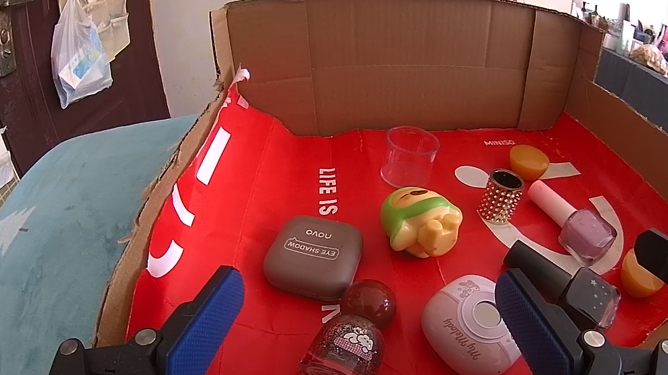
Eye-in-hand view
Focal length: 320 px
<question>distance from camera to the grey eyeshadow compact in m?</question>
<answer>0.158 m from the camera.</answer>
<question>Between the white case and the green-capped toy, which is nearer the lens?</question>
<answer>Going with the white case.</answer>
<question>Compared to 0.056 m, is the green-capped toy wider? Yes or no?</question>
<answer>no</answer>
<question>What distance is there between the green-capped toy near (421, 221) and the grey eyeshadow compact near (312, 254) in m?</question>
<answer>I get 0.059 m.</answer>
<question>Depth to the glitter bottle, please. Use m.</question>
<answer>About 0.109 m from the camera.</answer>
